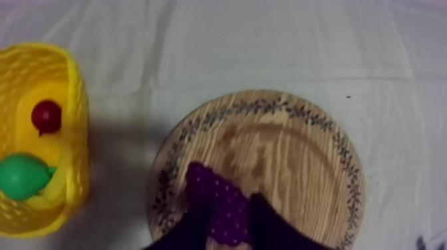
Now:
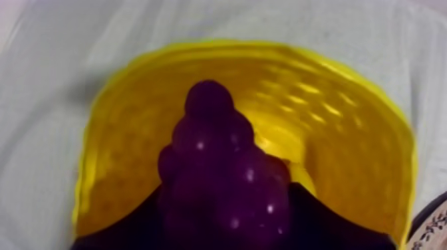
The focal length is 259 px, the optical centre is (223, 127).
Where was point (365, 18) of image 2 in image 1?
[125, 11]
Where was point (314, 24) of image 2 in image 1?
[87, 29]
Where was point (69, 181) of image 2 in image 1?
out of view
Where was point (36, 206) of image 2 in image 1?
out of view
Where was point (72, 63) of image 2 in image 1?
out of view
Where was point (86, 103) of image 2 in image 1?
out of view
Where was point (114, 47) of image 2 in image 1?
out of view
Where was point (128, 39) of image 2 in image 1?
out of view
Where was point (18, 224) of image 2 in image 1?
out of view
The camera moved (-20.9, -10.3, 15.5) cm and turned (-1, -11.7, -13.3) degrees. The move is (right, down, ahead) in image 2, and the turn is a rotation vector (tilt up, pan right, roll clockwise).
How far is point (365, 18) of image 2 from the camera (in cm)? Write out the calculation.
Same point in image 1: (125, 11)
Lens distortion: too large to triangulate
Depth ≈ 25.6 cm
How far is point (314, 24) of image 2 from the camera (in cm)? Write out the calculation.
Same point in image 1: (87, 29)
Lens distortion: too large to triangulate
Depth ≈ 25.4 cm
